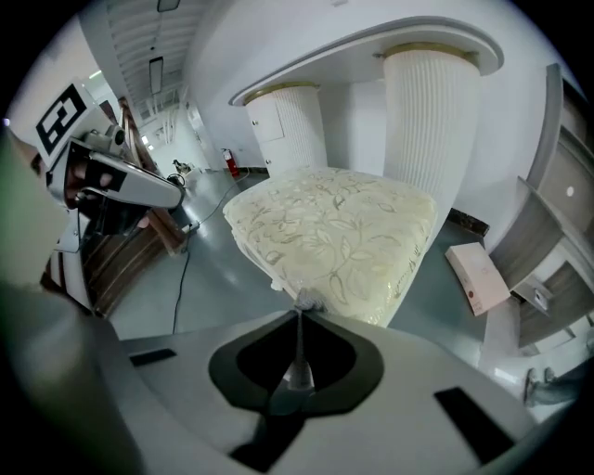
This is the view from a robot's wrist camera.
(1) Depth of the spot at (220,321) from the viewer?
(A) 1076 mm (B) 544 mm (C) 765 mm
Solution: B
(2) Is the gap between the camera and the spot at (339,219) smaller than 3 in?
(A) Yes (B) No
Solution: B
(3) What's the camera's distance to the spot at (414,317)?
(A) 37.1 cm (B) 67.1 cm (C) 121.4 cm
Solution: A
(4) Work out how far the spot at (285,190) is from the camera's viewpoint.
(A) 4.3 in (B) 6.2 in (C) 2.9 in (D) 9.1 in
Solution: D
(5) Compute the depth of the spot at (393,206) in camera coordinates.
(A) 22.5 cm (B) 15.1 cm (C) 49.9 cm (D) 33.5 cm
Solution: B
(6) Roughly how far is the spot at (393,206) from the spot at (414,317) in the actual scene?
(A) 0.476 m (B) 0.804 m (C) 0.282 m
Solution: A
